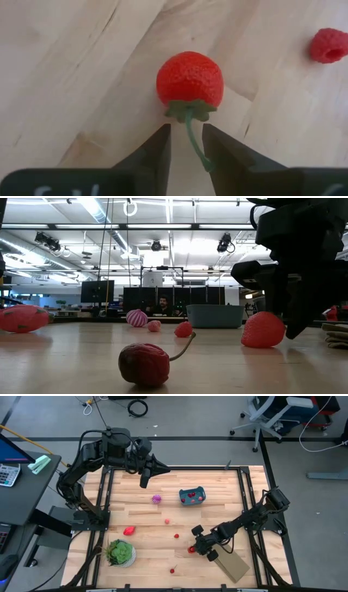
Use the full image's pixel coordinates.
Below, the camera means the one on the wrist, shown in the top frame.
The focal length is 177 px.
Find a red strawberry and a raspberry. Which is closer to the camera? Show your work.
Red strawberry: at (189, 79), depth ≈ 9.0 cm
Raspberry: at (328, 45), depth ≈ 12.5 cm
Compare the depths: 9.0 < 12.5
Answer: red strawberry
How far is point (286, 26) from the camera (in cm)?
14.2
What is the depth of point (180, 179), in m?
0.115
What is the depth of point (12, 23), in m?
0.113
